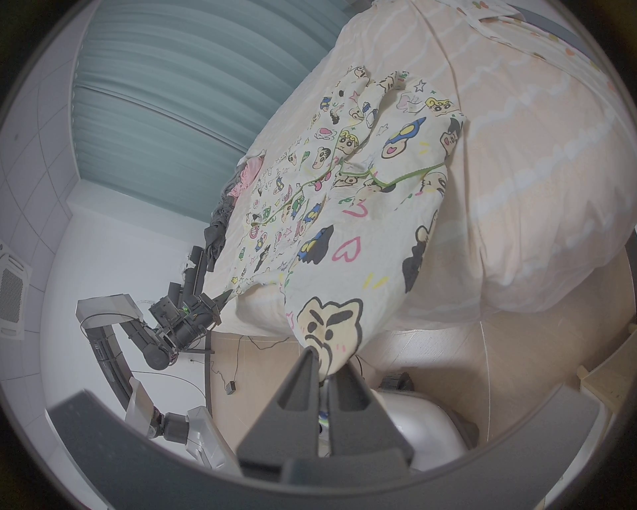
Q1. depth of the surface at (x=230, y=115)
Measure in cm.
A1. 120.4 centimetres

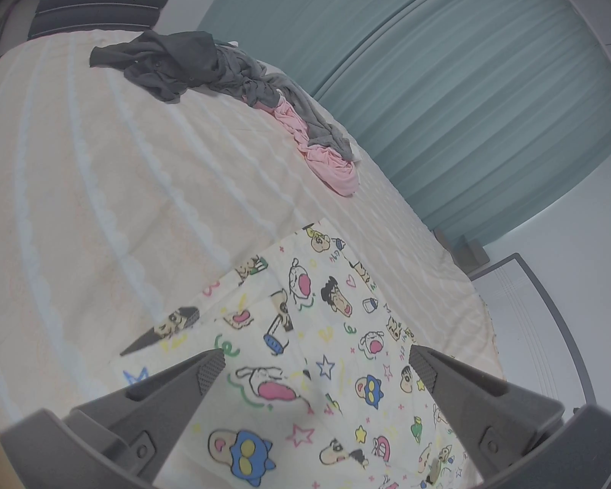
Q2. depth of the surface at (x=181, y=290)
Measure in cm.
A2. 15.0 centimetres

